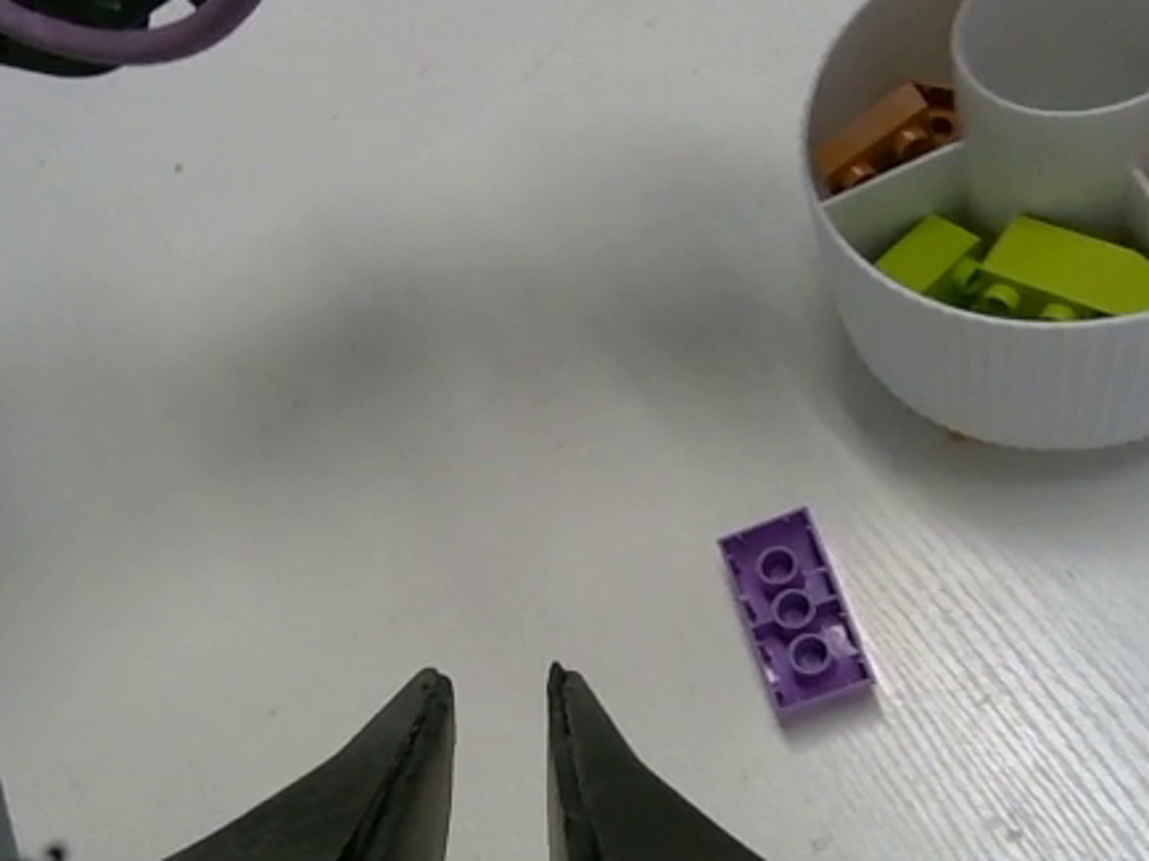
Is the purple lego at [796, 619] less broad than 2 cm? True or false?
false
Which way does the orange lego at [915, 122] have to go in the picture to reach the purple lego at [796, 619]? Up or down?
down
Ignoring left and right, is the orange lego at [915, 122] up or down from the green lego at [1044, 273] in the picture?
up
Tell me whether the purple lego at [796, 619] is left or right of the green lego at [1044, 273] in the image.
left
